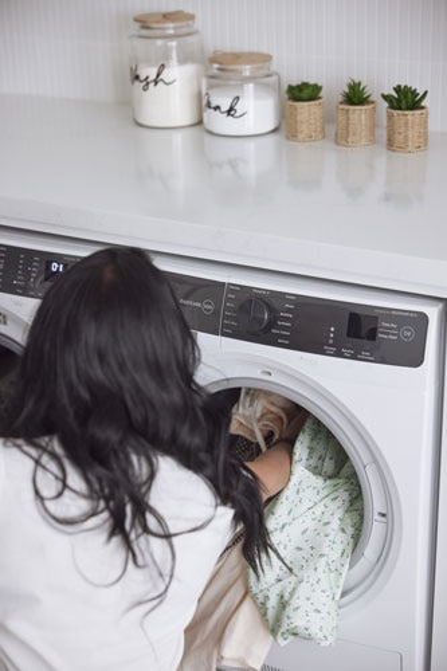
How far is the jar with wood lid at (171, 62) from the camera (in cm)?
302.0
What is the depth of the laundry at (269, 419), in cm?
268.2
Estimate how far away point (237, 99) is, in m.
2.910
